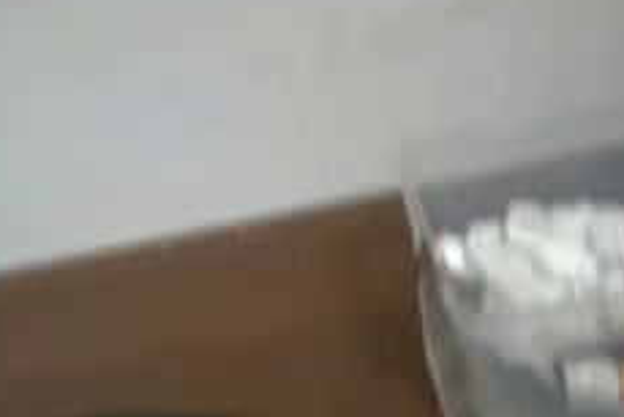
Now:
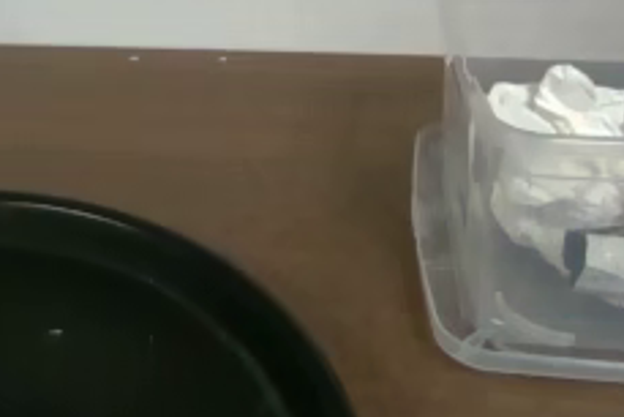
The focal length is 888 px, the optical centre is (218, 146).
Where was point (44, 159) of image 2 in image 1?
[115, 372]
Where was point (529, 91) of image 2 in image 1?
[499, 232]
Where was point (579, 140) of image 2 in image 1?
[524, 313]
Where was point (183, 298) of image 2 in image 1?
out of view
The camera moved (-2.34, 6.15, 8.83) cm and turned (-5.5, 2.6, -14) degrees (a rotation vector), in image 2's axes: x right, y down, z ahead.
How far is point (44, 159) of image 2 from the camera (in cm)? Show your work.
Same point in image 1: (115, 372)
Lens distortion: small
Corrected for the turn = (115, 372) rotated by (5.5, -2.6, 14) degrees = (36, 249)
Disparity in y = 249 − 159 = 90 px
Pixels from centre = 249 − 146 = 103 px
Depth = (focal length × move down − pixels from centre × move ahead) ÷ disparity = (888 × 6.15 − 103 × 8.83) ÷ 90 = (5461.2 − 909.49) ÷ 90 = 4551.71 ÷ 90 = 50.6 cm
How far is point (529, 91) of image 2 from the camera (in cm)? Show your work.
Same point in image 1: (499, 232)
Lens distortion: small
Corrected for the turn = (499, 232) rotated by (5.5, -2.6, 14) degrees = (435, 206)
Disparity in y = 206 − 91 = 115 px
Pixels from centre = 206 − 146 = 60 px
Depth = (focal length × move down − pixels from centre × move ahead) ÷ disparity = (888 × 6.15 − 60 × 8.83) ÷ 115 = (5461.2 − 529.8) ÷ 115 = 4931.4 ÷ 115 = 42.9 cm
